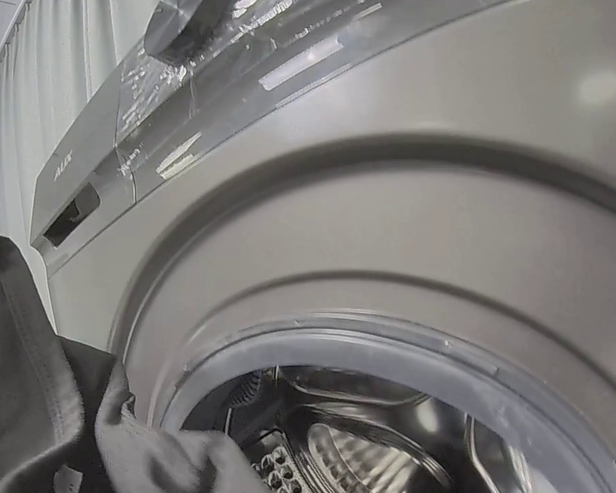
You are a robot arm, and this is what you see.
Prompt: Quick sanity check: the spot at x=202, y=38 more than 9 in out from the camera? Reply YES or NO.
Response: NO.

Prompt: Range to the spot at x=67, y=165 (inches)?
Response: Around 11.0 in.

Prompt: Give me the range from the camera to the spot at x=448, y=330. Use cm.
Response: Around 12.8 cm.

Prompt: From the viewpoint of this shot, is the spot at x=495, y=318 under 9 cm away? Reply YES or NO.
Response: NO.

